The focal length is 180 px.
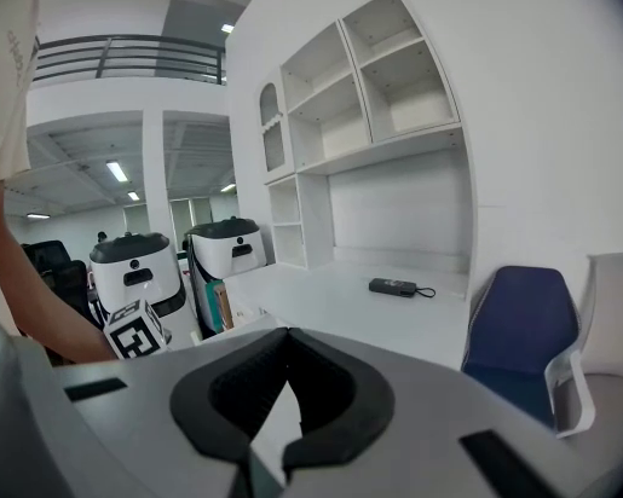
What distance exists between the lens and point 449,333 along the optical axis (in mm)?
377

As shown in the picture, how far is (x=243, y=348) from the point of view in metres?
0.08

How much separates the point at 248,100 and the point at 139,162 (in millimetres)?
2766

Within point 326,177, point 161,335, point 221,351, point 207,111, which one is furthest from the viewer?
point 207,111

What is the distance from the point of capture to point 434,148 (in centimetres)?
58.7

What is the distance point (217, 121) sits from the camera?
1788mm

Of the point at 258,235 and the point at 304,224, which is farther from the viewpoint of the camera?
the point at 258,235

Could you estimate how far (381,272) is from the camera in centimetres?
81.8

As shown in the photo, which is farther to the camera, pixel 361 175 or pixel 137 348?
pixel 361 175

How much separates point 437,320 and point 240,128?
2.16m

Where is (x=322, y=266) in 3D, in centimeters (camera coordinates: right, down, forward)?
(6.1, 9.7, 100.7)

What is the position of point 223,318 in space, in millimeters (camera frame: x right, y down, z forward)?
(-545, 443, 1030)

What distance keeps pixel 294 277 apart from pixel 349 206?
0.48m

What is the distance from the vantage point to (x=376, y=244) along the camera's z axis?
919mm

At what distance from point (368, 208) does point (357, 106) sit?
52.8 cm

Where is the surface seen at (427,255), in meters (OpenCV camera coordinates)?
(0.510, 0.032, 0.745)

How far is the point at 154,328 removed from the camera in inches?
7.37

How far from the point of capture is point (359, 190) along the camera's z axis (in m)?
0.92

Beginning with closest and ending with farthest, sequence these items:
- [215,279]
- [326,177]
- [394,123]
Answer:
1. [394,123]
2. [326,177]
3. [215,279]

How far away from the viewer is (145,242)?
81.5 centimetres

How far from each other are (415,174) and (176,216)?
5.45m

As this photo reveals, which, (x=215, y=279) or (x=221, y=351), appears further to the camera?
(x=215, y=279)

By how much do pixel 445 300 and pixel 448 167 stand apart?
50.7cm
